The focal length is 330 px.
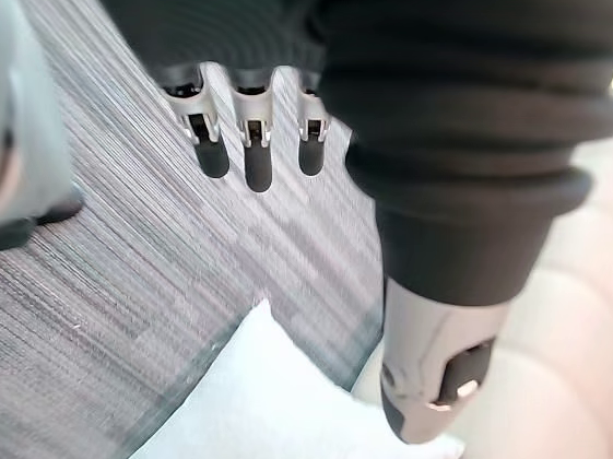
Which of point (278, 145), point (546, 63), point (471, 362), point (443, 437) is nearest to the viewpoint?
point (546, 63)

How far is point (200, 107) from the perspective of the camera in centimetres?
13.2

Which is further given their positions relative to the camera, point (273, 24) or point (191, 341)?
point (191, 341)

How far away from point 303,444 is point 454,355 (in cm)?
43.1

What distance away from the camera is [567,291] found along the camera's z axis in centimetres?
58.3

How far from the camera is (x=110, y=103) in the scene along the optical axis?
1.779ft

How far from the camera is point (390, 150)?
61mm

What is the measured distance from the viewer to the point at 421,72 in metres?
0.052

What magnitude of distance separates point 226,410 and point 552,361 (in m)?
0.509

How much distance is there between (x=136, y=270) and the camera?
0.535 m

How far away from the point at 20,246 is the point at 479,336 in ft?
1.918

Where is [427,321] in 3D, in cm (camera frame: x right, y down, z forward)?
(2.8, 2.1, 7.6)

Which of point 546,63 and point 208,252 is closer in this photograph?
point 546,63

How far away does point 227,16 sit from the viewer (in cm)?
6.7

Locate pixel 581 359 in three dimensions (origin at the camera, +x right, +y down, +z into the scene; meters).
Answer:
(0.429, 0.202, 0.507)

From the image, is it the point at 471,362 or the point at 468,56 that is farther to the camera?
the point at 471,362

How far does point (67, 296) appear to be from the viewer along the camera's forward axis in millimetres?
482

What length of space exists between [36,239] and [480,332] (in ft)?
1.911

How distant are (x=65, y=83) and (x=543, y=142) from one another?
64.3 cm

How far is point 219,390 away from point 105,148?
1.411 feet

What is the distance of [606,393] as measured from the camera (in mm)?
498

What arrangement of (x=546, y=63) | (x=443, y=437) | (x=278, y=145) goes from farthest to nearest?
1. (x=278, y=145)
2. (x=443, y=437)
3. (x=546, y=63)

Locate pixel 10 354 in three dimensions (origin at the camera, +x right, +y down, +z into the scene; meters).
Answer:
(-0.403, 0.170, 0.439)
